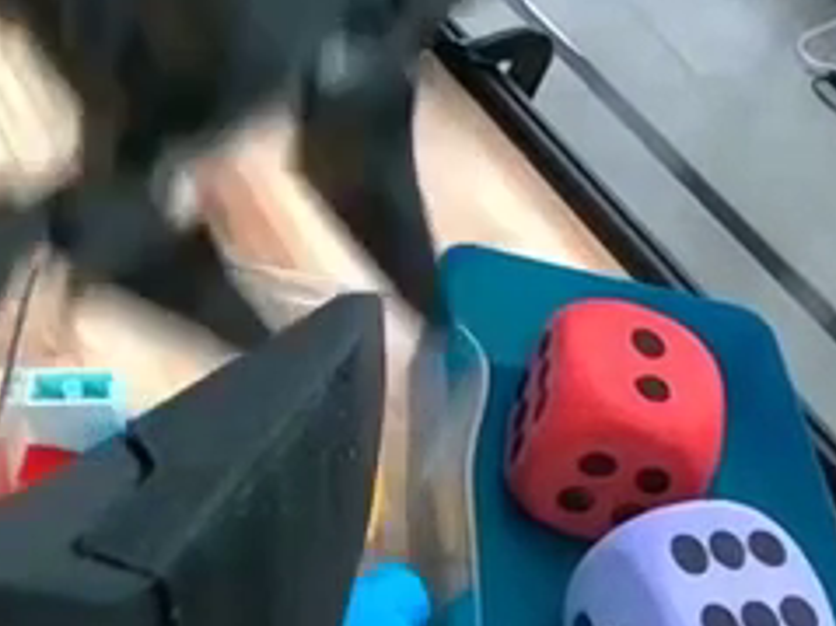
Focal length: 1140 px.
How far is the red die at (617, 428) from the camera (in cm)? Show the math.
Physical size ≈ 10.9 cm
Endpoints: (581, 537), (656, 312)
Size in pixels = sqrt((656 - 581)^2 + (537 - 312)^2) = 237 px
Distance from the camera = focal length * physical size / size in pixels = 1140 * 10.9 / 237 = 52.4 cm
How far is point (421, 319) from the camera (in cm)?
33.0
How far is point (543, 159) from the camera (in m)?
0.75
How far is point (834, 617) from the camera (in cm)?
47.7
